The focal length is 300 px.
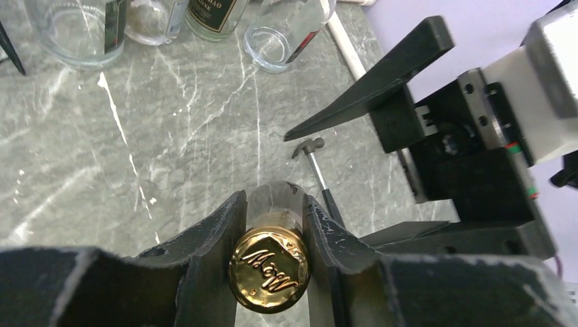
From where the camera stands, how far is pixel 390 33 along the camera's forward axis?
73.8 centimetres

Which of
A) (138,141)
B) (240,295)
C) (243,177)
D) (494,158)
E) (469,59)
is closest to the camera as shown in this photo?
(240,295)

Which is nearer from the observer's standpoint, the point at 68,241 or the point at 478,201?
the point at 478,201

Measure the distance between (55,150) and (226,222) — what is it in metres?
0.320

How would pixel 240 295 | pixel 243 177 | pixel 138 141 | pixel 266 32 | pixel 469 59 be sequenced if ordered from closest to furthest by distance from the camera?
pixel 240 295, pixel 138 141, pixel 243 177, pixel 266 32, pixel 469 59

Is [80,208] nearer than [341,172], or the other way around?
[80,208]

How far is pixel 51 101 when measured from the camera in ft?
1.085

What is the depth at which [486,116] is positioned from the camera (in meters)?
0.163

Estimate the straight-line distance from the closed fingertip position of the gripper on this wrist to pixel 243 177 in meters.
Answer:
0.278

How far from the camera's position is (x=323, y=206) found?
47.5 cm

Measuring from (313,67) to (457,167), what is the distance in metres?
0.433

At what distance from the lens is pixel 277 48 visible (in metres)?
0.506

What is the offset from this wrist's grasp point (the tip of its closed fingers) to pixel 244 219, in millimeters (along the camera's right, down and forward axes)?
(-14, 7, -16)

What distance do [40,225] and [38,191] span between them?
0.036m

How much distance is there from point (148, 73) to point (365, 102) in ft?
1.072

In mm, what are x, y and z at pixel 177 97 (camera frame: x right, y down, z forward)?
(-154, -95, 409)

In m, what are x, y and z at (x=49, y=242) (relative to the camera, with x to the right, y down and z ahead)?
(-0.239, 0.078, 0.291)

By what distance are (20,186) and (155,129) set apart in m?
0.147

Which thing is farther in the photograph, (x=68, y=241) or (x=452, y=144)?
(x=68, y=241)

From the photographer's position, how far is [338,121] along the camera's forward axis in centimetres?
21.9

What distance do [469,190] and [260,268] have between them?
146 millimetres

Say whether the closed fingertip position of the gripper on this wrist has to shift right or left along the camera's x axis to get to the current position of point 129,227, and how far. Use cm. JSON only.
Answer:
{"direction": "left", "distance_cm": 17.3}

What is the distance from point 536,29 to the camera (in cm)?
12.1

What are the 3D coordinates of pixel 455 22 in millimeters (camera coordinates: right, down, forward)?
(357, -304, 620)

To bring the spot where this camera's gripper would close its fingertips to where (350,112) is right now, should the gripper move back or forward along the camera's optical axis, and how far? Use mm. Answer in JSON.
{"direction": "forward", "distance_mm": 58}

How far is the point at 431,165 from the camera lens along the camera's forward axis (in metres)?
0.216

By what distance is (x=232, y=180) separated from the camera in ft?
1.349
